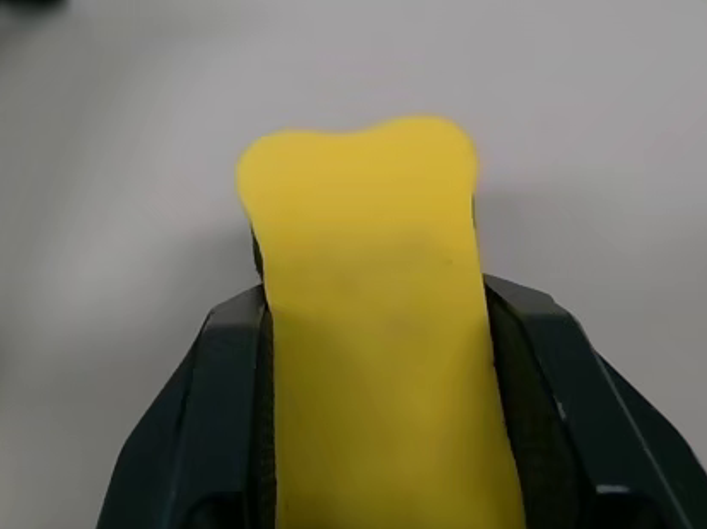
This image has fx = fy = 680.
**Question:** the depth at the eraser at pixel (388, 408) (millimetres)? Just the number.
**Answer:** 83

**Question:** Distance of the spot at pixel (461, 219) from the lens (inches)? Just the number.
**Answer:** 3.9

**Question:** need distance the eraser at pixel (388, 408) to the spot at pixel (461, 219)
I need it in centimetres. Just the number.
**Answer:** 3.0

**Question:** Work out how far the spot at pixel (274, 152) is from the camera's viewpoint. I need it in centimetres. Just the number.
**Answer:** 10.3

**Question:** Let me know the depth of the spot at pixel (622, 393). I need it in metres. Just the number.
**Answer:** 0.071

